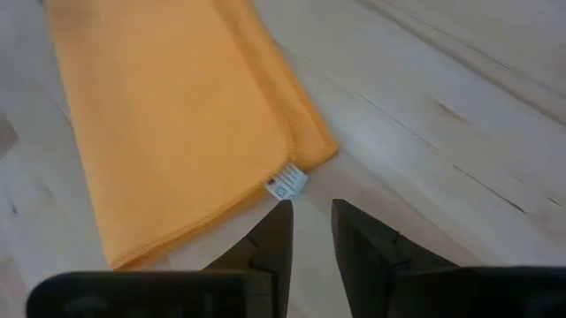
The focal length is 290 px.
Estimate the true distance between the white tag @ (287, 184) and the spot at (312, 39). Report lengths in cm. 9.4
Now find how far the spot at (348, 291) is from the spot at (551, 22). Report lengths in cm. 16.7
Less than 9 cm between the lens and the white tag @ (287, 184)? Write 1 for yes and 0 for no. 0
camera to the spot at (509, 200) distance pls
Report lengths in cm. 13.0
